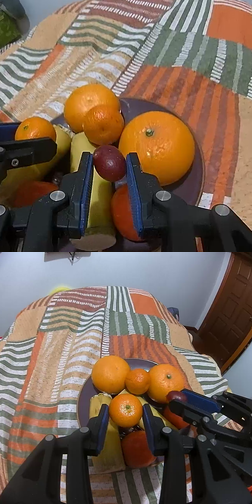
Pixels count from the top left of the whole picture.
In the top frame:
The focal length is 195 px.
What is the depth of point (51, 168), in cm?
18.4
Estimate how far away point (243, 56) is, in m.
0.27
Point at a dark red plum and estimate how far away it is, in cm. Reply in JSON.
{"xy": [108, 162], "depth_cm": 11.4}
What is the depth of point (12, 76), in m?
0.38
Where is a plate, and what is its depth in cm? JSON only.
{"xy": [199, 180], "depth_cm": 15.1}
